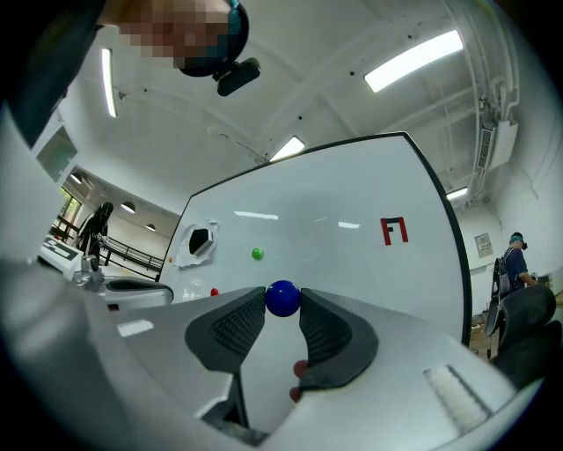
Q: Give the depth of the blue magnet seen at (283, 297) relative to the camera. [inches]
A: 4.1
Q: Give the depth of point (383, 227) relative to the camera. [inches]
A: 9.1
Q: Give the depth of point (200, 279) relative to the camera. [inches]
A: 16.0
Q: Give the depth of point (312, 188) relative to the camera. [inches]
A: 14.0
Q: Give the depth of point (380, 328) relative to the camera. [inches]
A: 1.6
Q: Give the depth of point (323, 136) relative to the camera. [inches]
A: 85.5
